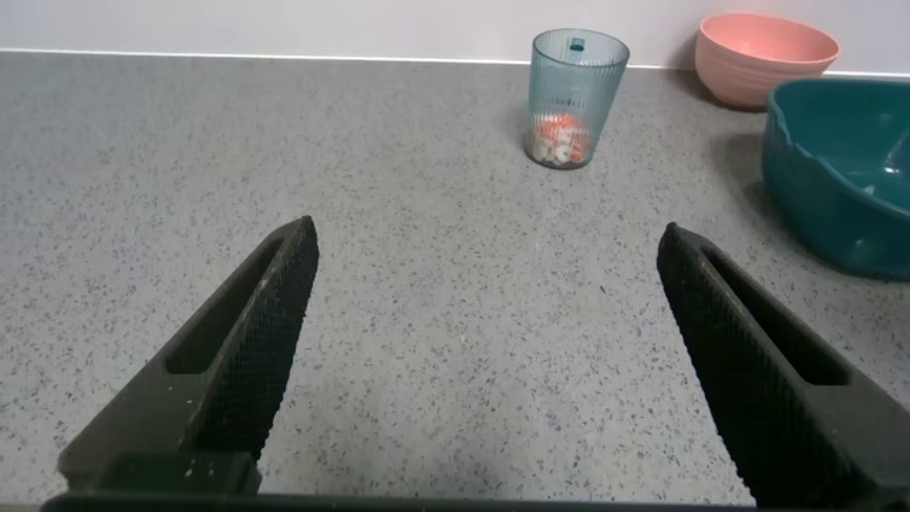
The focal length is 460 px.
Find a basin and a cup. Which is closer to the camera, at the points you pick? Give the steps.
Basin: pixel (842, 192), depth ≈ 32.5 cm
Cup: pixel (577, 97), depth ≈ 40.8 cm
Comparison: 32.5 < 40.8
Closer: basin
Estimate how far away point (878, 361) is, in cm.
30.7
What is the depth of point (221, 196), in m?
0.421
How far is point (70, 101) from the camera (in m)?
0.543
